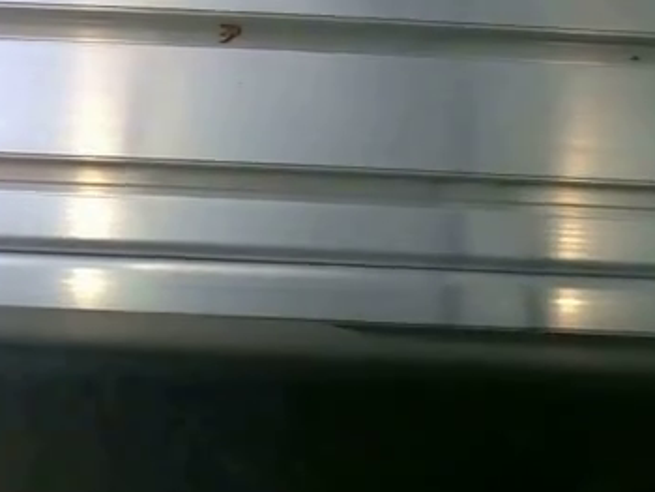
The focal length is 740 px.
Estimate the true distance between the spot at pixel <272, 298> and the spot at pixel <178, 25>.
Going straight from the spot at pixel <272, 298> to the spot at pixel <178, 25> covers 7.9 cm.

Tell me the distance between the spot at pixel <489, 159> and the spot at pixel <487, 8>.
The spot at pixel <489, 159> and the spot at pixel <487, 8> are 4.1 cm apart.

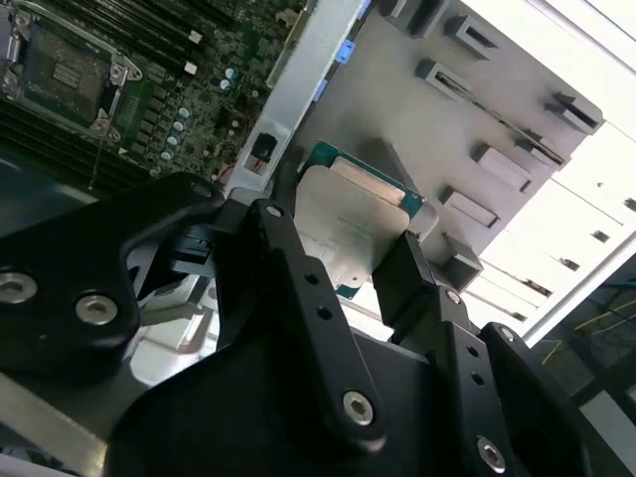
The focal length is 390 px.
Estimate the true distance between the spot at pixel <180, 161> and the spot at pixel <289, 215>.
Going straight from the spot at pixel <180, 161> to the spot at pixel <289, 215> covers 26.0 cm.

Tell me the distance between the spot at pixel <560, 364> and the spot at pixel <632, 375>.
The spot at pixel <560, 364> and the spot at pixel <632, 375> are 32.1 cm apart.

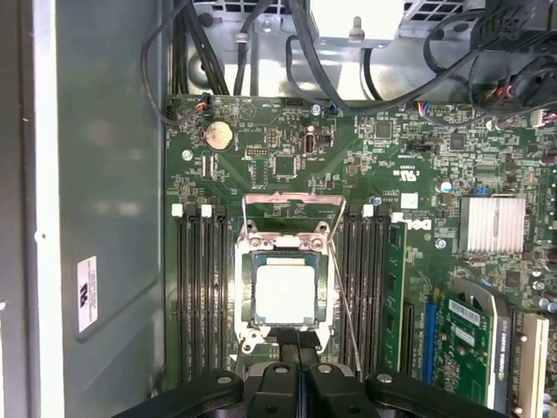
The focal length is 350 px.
Estimate the true distance between the spot at pixel <264, 102> and the spot at pixel <536, 286>.
Going straight from the spot at pixel <264, 102> to the spot at pixel <536, 286> covers 26.1 cm.

Tell me the distance between the spot at pixel <523, 83> and the spot at pixel <118, 57>.
The spot at pixel <523, 83> and the spot at pixel <118, 57> are 28.9 cm apart.

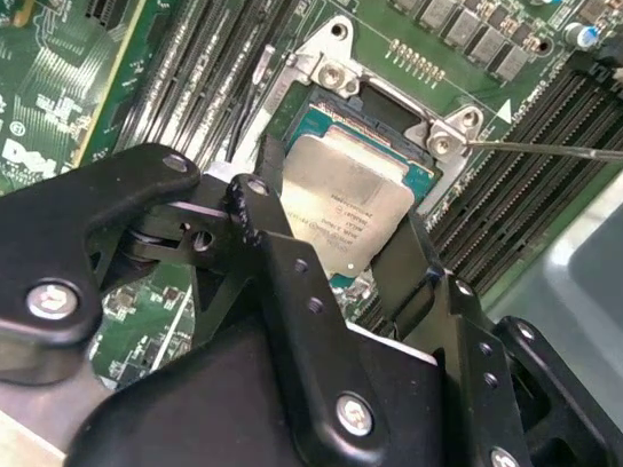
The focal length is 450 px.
Estimate the true distance between the spot at pixel <472, 111> and the spot at pixel <7, 260>.
Going straight from the spot at pixel <472, 111> to the spot at pixel <7, 260> covers 14.9 cm.

Tell me the distance between the spot at pixel <198, 68> and the spot at pixel <75, 228>.
The spot at pixel <198, 68> and the spot at pixel <75, 228> are 9.8 cm apart.

